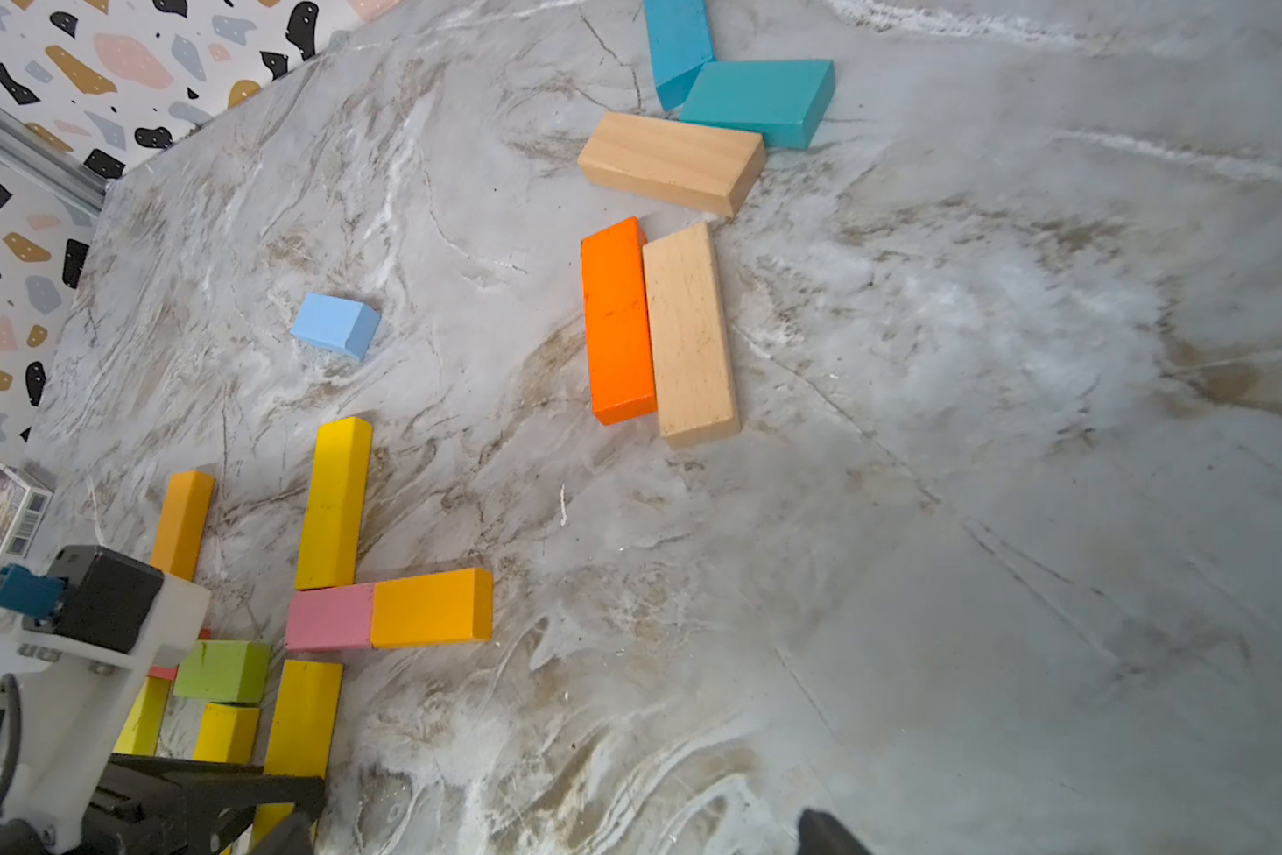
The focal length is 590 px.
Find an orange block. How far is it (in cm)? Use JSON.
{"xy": [613, 274], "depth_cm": 26.9}
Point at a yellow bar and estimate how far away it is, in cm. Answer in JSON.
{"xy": [327, 554], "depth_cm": 30.9}
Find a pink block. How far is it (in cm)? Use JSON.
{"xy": [327, 613], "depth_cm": 29.7}
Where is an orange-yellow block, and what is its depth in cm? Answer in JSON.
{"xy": [426, 610], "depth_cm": 26.7}
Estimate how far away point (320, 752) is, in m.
0.29
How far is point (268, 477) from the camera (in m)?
0.38
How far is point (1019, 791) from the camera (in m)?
0.17
